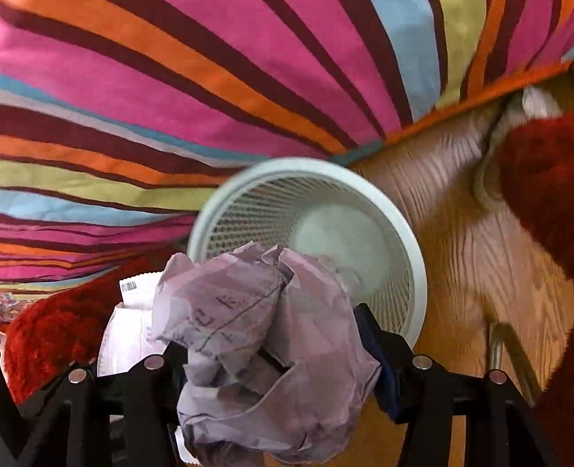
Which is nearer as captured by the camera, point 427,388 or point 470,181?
point 427,388

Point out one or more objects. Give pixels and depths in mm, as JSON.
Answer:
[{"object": "wooden floor", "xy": [476, 257], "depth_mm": 367}]

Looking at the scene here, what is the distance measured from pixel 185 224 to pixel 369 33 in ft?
1.02

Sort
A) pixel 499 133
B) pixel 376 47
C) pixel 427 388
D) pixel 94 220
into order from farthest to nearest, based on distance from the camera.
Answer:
pixel 499 133 > pixel 94 220 > pixel 376 47 > pixel 427 388

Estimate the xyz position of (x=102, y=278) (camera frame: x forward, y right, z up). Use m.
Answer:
(0.309, -0.252, -0.060)

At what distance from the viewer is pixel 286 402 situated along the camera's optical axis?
6.5 cm

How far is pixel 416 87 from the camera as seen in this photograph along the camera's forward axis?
0.17 meters

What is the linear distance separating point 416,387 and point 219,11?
0.15 metres

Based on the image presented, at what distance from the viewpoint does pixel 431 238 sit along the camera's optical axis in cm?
39.5

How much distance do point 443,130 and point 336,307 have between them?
407mm

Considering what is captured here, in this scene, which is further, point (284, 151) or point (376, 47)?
point (284, 151)

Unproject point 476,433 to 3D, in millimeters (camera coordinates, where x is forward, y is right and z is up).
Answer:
(48, 54, -57)

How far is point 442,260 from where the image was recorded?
0.39 metres

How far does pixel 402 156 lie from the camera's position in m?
0.40

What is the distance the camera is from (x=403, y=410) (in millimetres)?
60

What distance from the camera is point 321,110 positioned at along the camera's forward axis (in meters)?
0.18

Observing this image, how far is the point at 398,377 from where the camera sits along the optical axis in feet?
0.23

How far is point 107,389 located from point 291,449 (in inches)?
2.33
